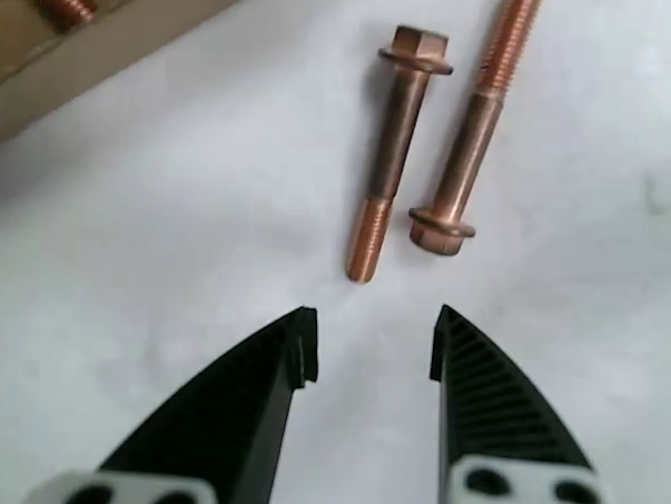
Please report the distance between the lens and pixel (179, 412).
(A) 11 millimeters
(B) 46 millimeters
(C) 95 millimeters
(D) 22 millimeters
C
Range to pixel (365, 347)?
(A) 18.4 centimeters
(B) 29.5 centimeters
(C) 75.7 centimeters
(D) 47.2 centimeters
A
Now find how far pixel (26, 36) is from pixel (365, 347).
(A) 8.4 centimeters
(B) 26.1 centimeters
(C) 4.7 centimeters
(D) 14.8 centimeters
D
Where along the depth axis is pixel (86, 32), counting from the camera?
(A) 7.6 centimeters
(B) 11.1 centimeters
B
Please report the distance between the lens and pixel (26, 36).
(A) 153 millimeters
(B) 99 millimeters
A
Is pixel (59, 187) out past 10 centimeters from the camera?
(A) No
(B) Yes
B
